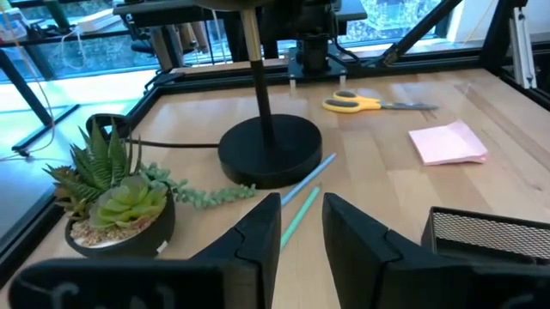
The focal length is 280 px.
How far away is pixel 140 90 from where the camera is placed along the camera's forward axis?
2928mm

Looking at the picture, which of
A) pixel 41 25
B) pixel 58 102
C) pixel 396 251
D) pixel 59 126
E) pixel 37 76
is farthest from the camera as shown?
pixel 37 76

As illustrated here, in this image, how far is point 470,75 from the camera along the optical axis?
56.7cm

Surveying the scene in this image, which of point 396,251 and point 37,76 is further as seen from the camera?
point 37,76

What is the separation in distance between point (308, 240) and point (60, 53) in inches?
162.73

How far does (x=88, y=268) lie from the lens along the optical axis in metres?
0.034

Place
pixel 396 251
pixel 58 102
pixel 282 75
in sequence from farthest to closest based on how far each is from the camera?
pixel 58 102, pixel 282 75, pixel 396 251

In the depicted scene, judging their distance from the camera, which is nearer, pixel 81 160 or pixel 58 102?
pixel 81 160

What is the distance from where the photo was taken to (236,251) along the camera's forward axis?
0.198 ft

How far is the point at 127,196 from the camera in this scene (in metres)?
0.263

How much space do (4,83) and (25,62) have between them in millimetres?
566

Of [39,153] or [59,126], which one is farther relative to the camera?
[59,126]

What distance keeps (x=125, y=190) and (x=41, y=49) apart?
413.3 cm

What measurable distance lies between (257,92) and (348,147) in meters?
0.162

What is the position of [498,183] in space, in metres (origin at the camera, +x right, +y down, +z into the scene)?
(0.264, 0.031, 0.330)

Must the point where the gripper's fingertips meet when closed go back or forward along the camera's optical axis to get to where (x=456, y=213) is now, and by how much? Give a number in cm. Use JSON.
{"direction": "forward", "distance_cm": 13.5}

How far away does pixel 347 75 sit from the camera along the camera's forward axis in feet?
1.981

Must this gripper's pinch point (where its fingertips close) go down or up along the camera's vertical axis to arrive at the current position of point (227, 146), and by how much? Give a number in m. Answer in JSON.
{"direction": "up", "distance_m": 0.035}

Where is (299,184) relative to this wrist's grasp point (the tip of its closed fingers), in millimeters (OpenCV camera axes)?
(18, 16, 250)

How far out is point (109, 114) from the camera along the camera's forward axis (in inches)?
19.88

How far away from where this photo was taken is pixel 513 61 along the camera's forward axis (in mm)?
516

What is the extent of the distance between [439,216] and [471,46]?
54.8 cm

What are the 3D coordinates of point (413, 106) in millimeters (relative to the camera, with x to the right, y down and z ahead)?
(236, -87, 481)

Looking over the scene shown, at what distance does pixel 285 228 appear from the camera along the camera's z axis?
0.312 meters

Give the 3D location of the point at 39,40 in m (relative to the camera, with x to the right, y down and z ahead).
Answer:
(-1.537, -0.750, 1.774)

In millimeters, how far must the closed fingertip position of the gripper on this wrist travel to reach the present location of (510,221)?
226

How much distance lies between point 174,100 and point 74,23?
5.914 ft
